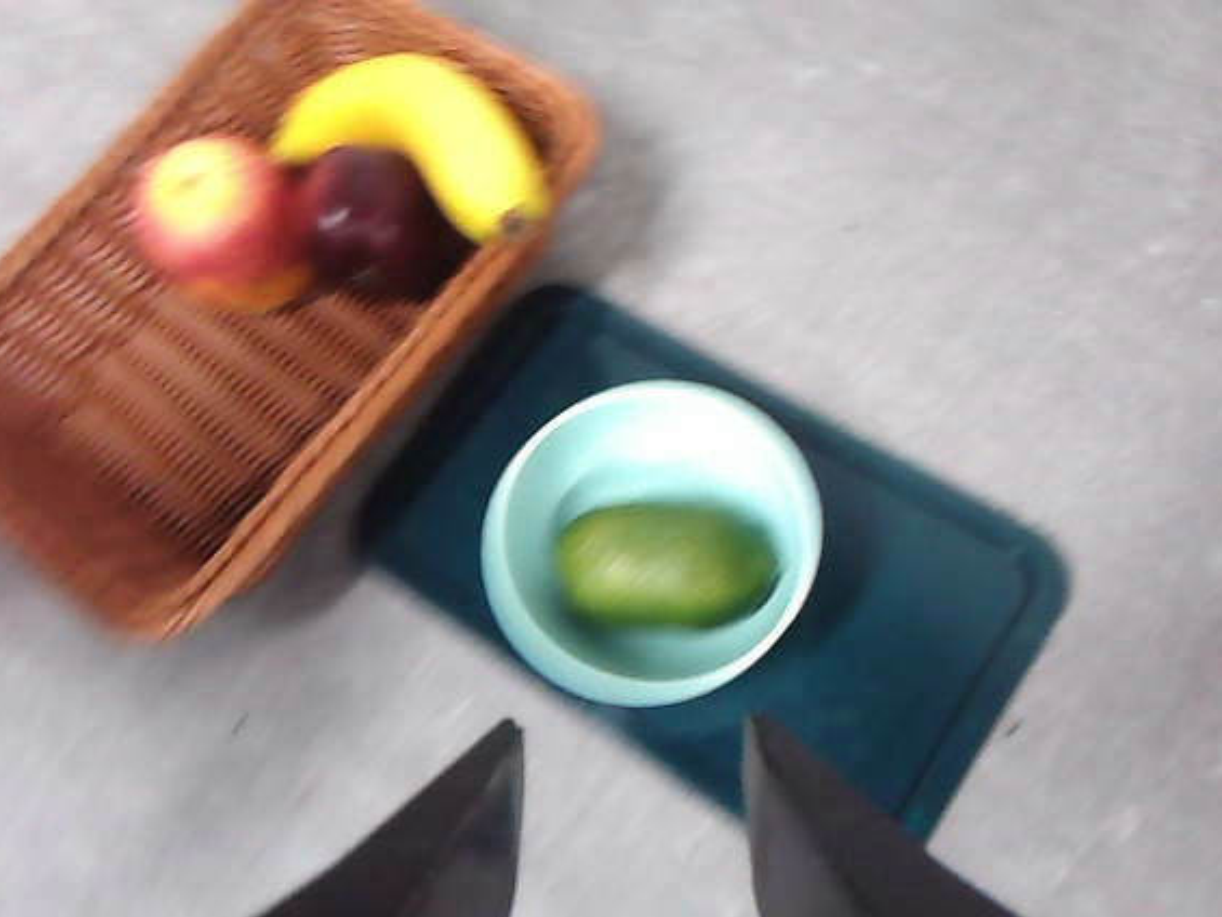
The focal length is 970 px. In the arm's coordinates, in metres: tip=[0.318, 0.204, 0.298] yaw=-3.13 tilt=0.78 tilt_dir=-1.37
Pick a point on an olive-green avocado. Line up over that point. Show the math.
Olive-green avocado: at (665, 563)
Going straight down, the gripper lands at: (755, 863)
Gap right in the image ≈ -0.025 m
Gap up in the image ≈ 0.098 m
Image right, in the arm's axes = (cos(yaw), sin(yaw)) = (cos(-3.13), sin(-3.13)) = (-1.000, -0.012)
Image up, in the arm's axes = (-sin(yaw), cos(yaw)) = (0.012, -1.000)
Move = gap right * image right + gap up * image up = -0.025 * (-1.000, -0.012) + 0.098 * (0.012, -1.000) = (0.026, -0.098) m
Goal = tip + move = (0.318, 0.204) + (0.026, -0.098) = (0.344, 0.106) m
Distance to move = sqrt(0.026^2 + (-0.098)^2) = 0.101 m
Lined up before moving (within 0.02 m)? 0.101 >= 0.02, so no
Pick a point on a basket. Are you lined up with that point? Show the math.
Basket: at (202, 390)
Going straight down, the gripper lands at: (755, 863)
Gap right in the image ≈ -0.244 m
Gap up in the image ≈ 0.205 m
Image right, in the arm's axes = (cos(yaw), sin(yaw)) = (cos(-3.13), sin(-3.13)) = (-1.000, -0.012)
Image up, in the arm's axes = (-sin(yaw), cos(yaw)) = (0.012, -1.000)
Move = gap right * image right + gap up * image up = -0.244 * (-1.000, -0.012) + 0.205 * (0.012, -1.000) = (0.246, -0.202) m
Goal = tip + move = (0.318, 0.204) + (0.246, -0.202) = (0.564, 0.002) m
Distance to move = sqrt(0.246^2 + (-0.202)^2) = 0.318 m
Lined up (within 0.02 m)? 0.318 >= 0.02, so no
